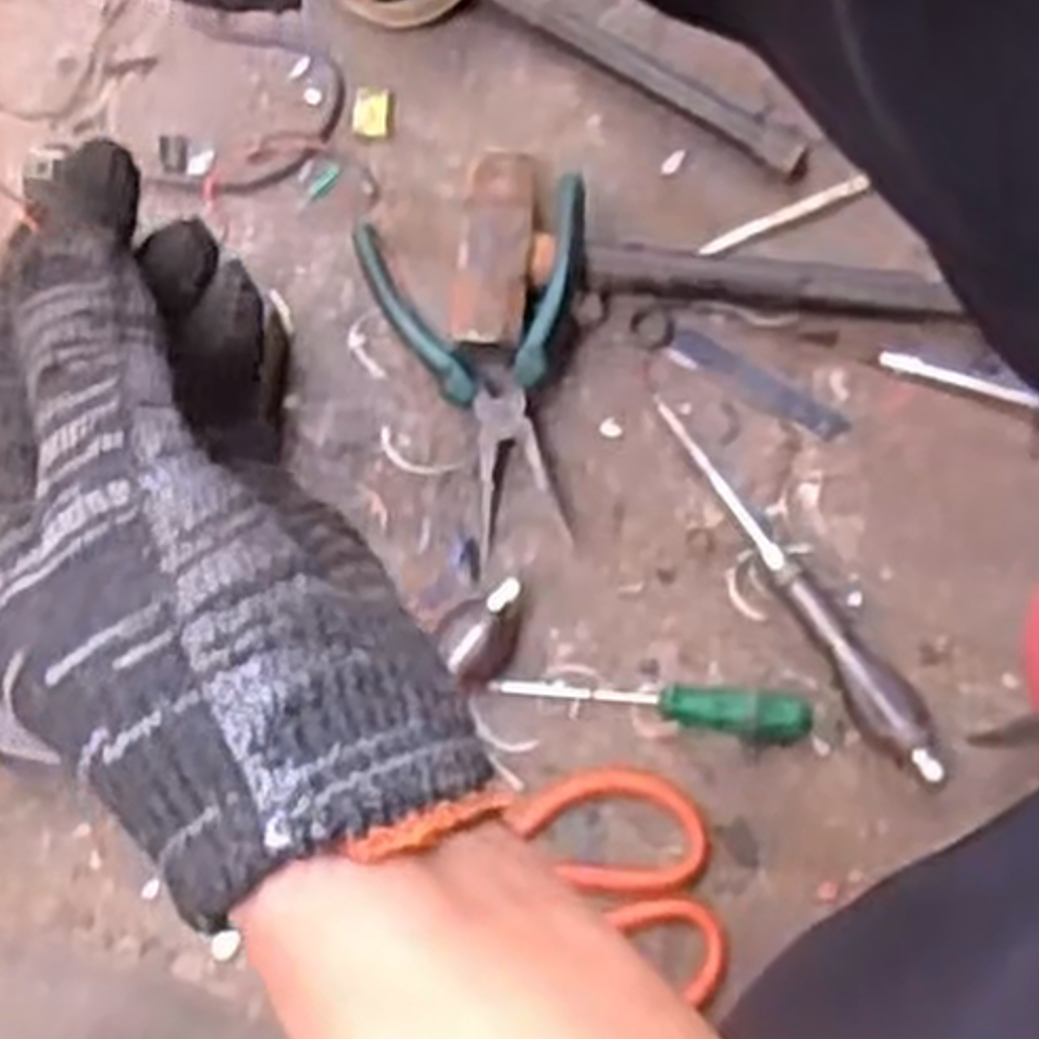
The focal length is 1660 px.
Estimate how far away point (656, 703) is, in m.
0.760
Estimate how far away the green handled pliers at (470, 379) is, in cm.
80.6
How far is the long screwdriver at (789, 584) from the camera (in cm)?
76.8
